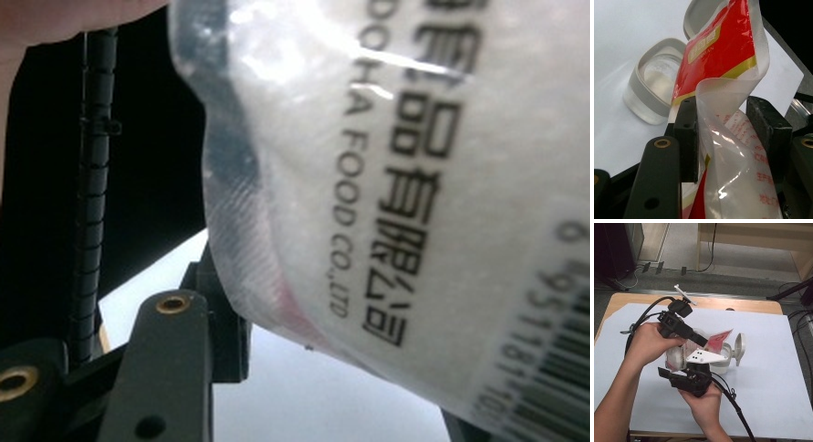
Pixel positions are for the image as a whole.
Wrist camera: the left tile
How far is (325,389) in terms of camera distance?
0.791 feet

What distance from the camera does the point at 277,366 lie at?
0.865ft

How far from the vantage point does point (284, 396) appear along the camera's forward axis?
0.808 feet

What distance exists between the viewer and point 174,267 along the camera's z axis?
14.89 inches

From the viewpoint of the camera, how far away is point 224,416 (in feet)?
0.822

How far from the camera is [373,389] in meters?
0.230

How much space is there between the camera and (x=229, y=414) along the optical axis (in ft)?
0.822
